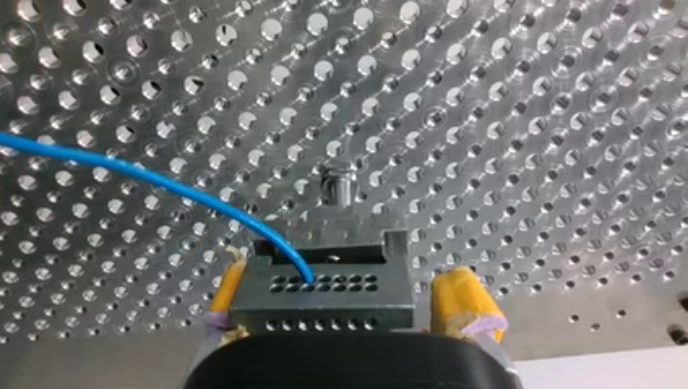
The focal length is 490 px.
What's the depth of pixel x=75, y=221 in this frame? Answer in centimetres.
26.6 centimetres
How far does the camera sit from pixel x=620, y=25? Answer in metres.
0.213 metres
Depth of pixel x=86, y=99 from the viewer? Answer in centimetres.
22.8 centimetres
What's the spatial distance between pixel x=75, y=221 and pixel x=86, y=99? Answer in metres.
0.074 metres
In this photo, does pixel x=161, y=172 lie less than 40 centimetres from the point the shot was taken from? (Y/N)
Y
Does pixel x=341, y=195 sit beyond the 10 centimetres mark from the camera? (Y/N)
Y
